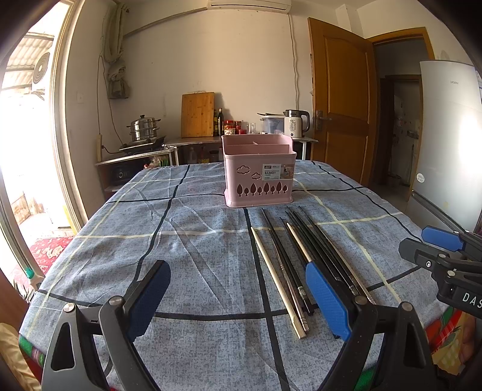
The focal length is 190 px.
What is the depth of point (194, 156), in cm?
161.7
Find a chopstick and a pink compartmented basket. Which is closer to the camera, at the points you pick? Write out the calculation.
Chopstick: at (295, 321), depth ≈ 15.8 cm
Pink compartmented basket: at (258, 162), depth ≈ 35.0 cm
Compare the depths: 15.8 < 35.0
Closer to the camera: chopstick
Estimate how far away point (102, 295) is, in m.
0.172
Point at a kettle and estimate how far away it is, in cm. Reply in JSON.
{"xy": [293, 122], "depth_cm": 126.0}
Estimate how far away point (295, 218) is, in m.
0.335
